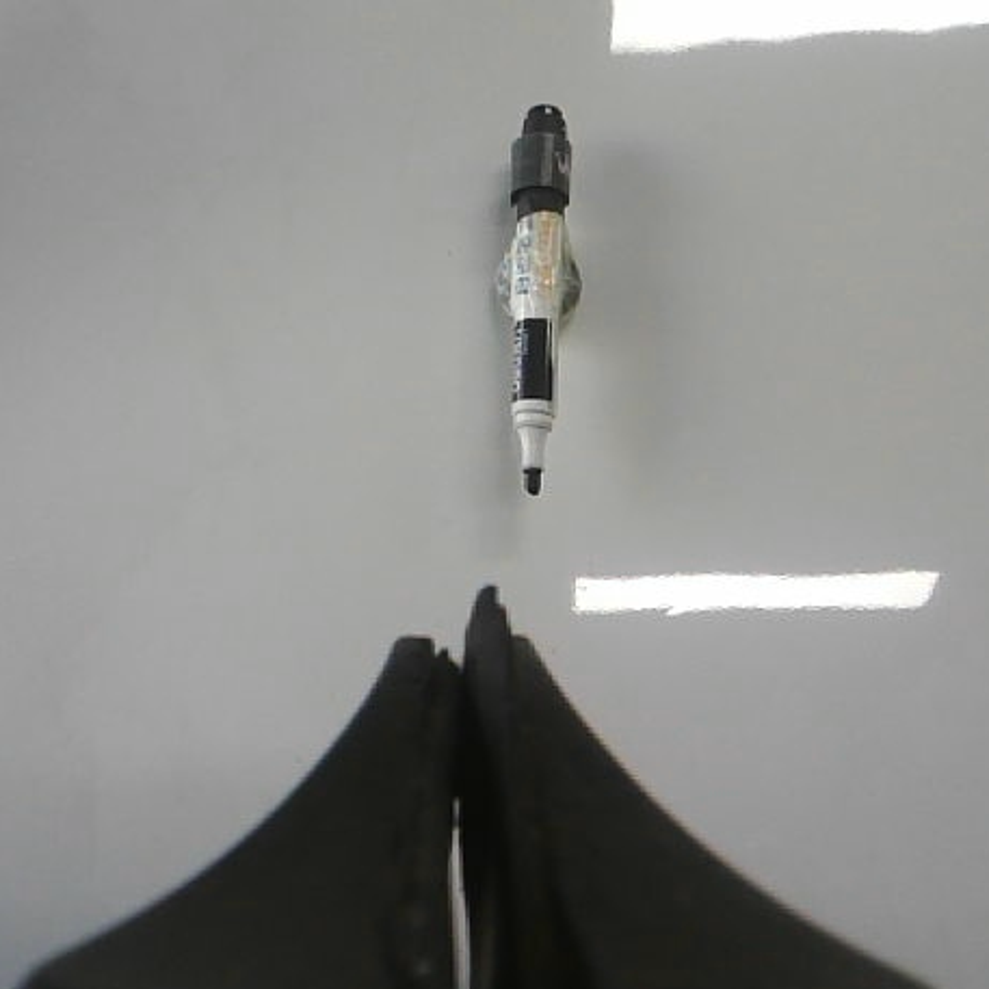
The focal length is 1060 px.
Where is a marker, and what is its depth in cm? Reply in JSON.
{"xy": [539, 280], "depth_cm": 34.9}
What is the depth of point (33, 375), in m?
0.38
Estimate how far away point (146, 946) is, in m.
0.06
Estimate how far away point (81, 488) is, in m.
0.37
